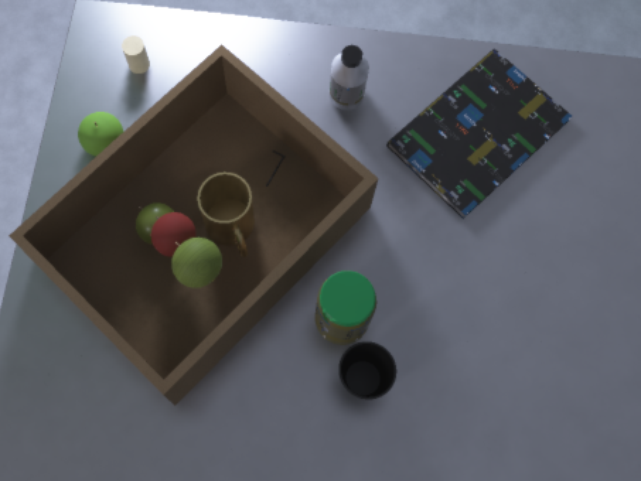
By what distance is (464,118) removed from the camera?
4.238 feet

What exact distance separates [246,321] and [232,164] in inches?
10.30

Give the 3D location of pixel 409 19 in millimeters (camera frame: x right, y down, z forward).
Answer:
(240, -599, 2301)

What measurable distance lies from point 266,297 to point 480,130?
0.423 metres

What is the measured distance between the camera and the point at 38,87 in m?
2.205

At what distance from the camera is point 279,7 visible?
2299 mm

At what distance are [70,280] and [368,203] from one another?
1.459ft

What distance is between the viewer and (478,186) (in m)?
1.260

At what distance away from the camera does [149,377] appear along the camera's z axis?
1.057 metres

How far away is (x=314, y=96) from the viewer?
51.68 inches

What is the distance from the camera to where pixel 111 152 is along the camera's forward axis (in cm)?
114.5

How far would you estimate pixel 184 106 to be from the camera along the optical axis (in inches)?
48.01

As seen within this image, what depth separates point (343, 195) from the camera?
126.2 centimetres

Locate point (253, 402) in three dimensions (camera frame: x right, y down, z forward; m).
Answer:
(-0.092, 0.223, 1.171)

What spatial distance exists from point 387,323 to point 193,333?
0.274 meters

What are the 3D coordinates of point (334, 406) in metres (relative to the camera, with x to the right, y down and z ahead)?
(0.019, 0.227, 1.174)
